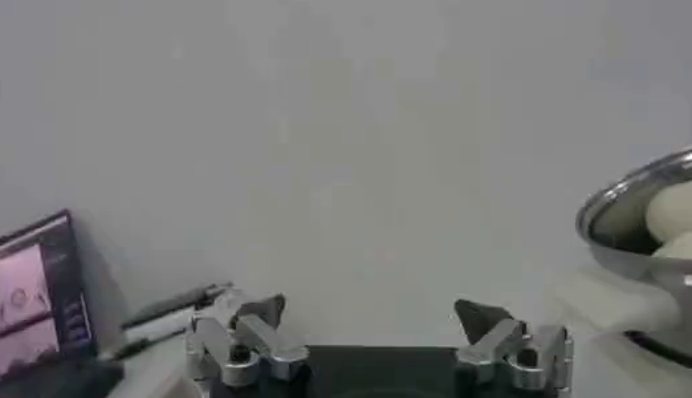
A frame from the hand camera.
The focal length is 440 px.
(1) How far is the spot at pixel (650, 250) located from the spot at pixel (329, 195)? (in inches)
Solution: 16.7in
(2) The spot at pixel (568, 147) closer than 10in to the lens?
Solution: Nope
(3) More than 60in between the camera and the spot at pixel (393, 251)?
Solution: Nope
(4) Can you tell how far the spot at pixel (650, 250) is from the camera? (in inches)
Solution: 15.8in
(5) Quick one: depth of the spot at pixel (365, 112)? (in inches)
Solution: 25.8in
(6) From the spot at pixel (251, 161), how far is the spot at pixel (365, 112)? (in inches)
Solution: 7.9in
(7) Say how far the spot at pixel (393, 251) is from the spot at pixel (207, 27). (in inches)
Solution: 17.9in
